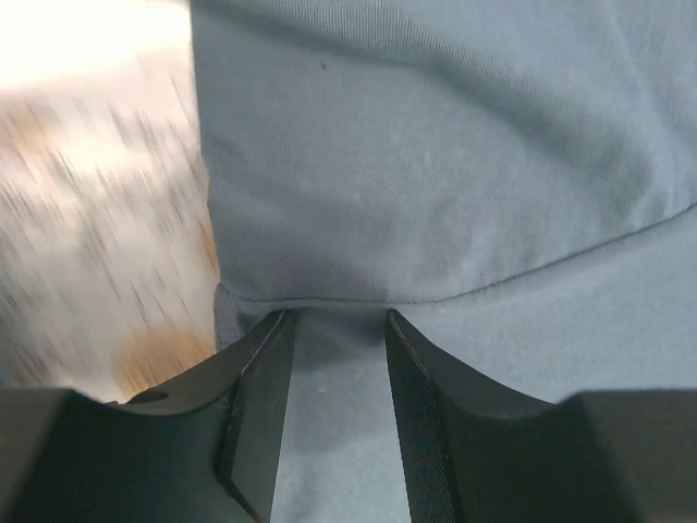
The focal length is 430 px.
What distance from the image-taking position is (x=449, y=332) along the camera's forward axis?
0.165m

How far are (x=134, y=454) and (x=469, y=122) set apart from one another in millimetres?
137

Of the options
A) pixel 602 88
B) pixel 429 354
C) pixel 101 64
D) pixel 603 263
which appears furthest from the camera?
pixel 603 263

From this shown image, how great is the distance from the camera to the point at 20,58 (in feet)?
0.387

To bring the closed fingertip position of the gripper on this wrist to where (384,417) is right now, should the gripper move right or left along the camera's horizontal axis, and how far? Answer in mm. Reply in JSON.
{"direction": "right", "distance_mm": 19}

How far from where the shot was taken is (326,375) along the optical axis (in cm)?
16.0

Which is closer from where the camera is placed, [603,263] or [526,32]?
[526,32]

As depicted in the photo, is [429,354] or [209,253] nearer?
[429,354]

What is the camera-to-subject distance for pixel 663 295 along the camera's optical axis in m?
0.179

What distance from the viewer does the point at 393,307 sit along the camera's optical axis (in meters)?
0.157

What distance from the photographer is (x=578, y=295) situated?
17.3 cm

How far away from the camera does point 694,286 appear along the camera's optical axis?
0.179 meters

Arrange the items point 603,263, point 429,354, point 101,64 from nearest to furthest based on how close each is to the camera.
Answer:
point 429,354
point 101,64
point 603,263

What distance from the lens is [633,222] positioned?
0.166 metres

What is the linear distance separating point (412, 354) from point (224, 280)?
0.243ft

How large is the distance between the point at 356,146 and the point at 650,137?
0.106 m

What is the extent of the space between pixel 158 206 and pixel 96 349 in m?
0.057

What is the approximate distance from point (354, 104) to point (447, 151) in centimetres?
3.6

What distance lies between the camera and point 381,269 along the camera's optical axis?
0.153 meters

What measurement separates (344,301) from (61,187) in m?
0.098

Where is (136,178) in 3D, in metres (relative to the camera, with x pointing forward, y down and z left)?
(0.131, -0.027, 0.063)

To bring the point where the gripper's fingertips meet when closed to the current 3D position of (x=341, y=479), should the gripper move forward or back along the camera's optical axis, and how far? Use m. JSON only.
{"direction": "forward", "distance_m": 0.027}

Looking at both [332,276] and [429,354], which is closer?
[429,354]

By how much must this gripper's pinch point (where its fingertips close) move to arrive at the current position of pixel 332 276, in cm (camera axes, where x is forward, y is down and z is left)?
(0.0, -1.4, 0.1)

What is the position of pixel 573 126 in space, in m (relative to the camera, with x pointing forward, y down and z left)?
(0.144, -0.047, -0.080)

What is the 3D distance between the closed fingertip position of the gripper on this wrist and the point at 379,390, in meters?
0.039

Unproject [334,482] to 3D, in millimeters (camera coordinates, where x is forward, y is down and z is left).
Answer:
(176, 90, 2)
